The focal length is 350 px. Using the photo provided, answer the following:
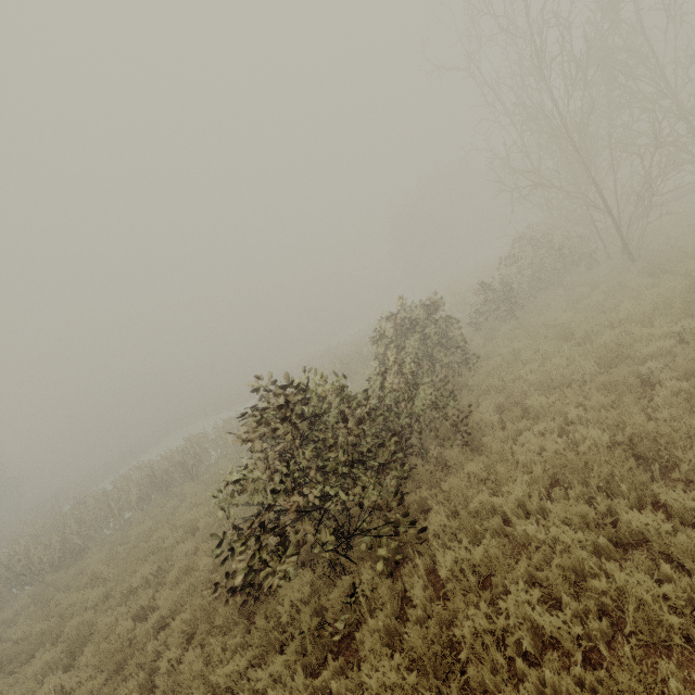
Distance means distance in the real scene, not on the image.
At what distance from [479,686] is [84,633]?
29.9ft

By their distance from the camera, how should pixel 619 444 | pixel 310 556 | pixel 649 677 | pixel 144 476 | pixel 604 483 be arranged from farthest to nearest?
pixel 144 476
pixel 310 556
pixel 619 444
pixel 604 483
pixel 649 677

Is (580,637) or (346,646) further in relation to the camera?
(346,646)

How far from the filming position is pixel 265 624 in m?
5.46

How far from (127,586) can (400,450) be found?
814cm

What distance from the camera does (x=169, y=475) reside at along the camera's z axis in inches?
700

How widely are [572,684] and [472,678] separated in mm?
1032

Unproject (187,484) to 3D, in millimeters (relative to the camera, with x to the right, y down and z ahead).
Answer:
(-7242, 6211, 15711)

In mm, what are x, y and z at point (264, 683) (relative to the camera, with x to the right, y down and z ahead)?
(-1115, 4511, 4664)

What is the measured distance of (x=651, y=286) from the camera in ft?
36.8

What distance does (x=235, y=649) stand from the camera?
5.77 metres

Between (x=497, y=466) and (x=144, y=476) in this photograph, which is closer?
(x=497, y=466)

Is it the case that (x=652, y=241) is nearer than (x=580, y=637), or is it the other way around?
(x=580, y=637)

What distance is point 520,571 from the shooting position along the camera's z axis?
4.39 m

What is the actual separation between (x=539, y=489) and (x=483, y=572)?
182cm

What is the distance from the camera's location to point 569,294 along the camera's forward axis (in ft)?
47.6

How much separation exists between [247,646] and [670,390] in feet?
28.1

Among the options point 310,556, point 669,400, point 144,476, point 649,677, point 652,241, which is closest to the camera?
point 649,677

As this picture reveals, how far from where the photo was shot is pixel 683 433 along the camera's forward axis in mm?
5078

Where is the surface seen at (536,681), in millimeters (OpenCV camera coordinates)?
(1815, 3198, 3328)

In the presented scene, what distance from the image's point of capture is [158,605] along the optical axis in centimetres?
825
